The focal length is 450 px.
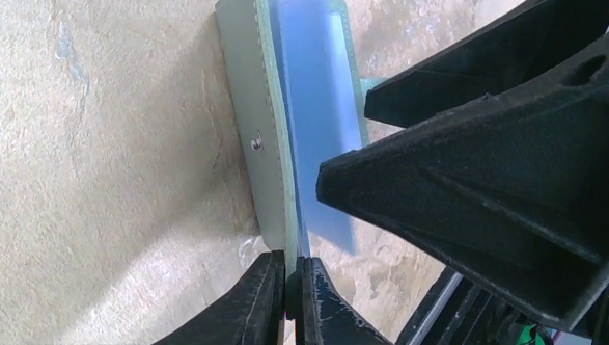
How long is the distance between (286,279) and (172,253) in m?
0.072

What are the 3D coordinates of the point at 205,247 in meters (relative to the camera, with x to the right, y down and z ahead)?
(-0.043, 0.033, 0.194)

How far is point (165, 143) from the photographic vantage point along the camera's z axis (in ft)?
0.595

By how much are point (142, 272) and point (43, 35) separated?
9.2cm

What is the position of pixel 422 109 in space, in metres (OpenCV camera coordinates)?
(0.052, -0.027, 0.196)

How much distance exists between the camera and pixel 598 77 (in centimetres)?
9.0

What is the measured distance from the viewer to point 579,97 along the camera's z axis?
9.3cm

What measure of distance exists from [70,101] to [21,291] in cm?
6.7

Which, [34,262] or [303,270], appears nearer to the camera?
[303,270]

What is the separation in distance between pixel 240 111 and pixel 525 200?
119mm

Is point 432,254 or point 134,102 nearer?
point 432,254

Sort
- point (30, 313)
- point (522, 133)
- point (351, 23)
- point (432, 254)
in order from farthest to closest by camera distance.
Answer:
1. point (351, 23)
2. point (30, 313)
3. point (432, 254)
4. point (522, 133)

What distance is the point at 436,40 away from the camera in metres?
0.297

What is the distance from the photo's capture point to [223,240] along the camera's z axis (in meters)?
0.200

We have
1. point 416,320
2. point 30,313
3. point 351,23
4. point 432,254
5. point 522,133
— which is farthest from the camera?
point 416,320

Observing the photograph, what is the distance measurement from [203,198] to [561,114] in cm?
14.0

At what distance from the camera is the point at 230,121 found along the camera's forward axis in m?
0.200

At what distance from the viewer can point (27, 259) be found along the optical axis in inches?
5.97

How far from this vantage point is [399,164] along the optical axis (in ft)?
0.406

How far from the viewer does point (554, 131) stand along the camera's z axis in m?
0.104

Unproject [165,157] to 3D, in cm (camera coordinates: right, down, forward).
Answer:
(-5.6, -0.6, 18.2)

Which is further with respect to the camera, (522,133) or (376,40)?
(376,40)

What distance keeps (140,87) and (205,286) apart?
0.286 feet
